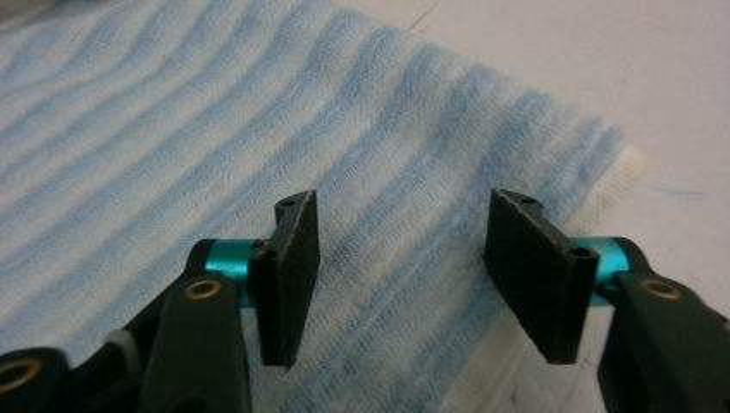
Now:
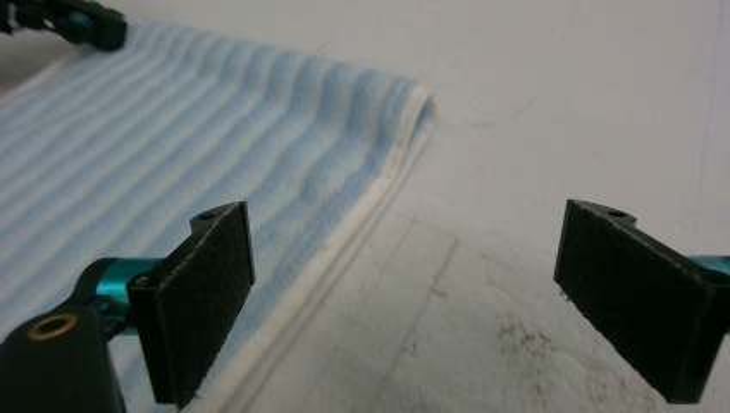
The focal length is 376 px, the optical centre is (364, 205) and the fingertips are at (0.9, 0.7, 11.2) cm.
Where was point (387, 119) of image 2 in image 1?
[563, 187]
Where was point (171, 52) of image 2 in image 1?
[196, 2]
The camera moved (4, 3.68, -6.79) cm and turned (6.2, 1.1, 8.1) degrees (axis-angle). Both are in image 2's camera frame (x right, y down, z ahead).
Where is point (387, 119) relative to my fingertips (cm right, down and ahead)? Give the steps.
Match in image 1: (563, 187)
Lens distortion: small
Corrected for the turn = (563, 187) rotated by (-6.2, -1.1, -8.1) degrees = (552, 201)
Shift in x = 552 - 387 = 165 px
Pixels from centre = 552 - 364 = 188 px
Depth = (focal length * move right - pixels from centre * move ahead) / shift = (376 * 4 - 188 * (-6.79)) / 165 = (1504 - (-1276.52)) / 165 = 2780.52 / 165 = 16.9 cm
Right of the camera = (x - centre x) * depth / focal length = (387 - 364) * 16.9 / 376 = 1.0 cm
Down from the camera = (y - centre y) * depth / focal length = (119 - 205) * 16.9 / 376 = -3.9 cm
Offset = (right, down, depth) - fingertips = (1.0, -3.9, 16.9) - (0.9, 0.7, 11.2) = (0.1, -4.6, 5.7) cm
Between the fingers? no
